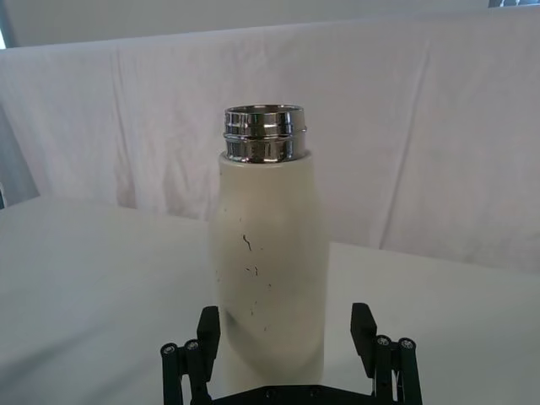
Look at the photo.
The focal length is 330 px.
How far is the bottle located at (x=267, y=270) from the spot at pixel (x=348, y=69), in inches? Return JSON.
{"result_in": 15.6}
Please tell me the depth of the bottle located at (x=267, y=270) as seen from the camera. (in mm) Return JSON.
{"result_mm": 152}
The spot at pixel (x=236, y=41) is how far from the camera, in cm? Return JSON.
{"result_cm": 51.9}
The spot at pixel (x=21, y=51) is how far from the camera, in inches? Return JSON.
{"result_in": 27.5}
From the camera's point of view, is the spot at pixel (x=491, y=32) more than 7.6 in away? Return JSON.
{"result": true}
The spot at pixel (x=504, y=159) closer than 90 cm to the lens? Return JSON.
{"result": true}
